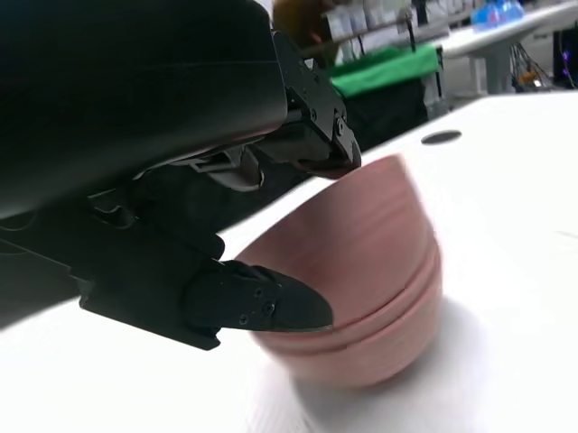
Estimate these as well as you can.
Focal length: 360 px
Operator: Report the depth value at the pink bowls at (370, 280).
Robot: Approximately 14.8 centimeters.
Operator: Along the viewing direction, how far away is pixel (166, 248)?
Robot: I'd estimate 9.3 centimeters.
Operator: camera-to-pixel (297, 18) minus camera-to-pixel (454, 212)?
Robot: by 66.1 centimeters
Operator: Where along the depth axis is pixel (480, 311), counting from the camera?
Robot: Around 23.1 centimeters.
